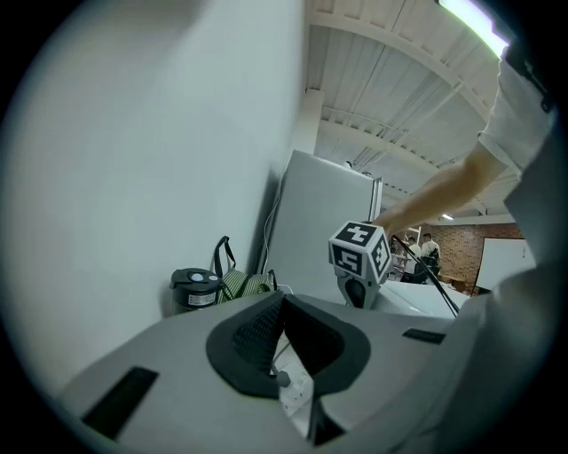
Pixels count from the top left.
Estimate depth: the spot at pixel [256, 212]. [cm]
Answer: roughly 84 cm
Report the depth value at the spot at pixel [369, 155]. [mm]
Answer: roughly 3129 mm
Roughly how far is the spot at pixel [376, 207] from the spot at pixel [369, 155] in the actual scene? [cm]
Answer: roughly 336 cm
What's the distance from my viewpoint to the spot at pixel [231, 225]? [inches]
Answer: roughly 21 in
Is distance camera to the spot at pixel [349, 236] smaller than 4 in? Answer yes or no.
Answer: no
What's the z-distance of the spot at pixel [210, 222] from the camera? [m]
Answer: roughly 0.40 m
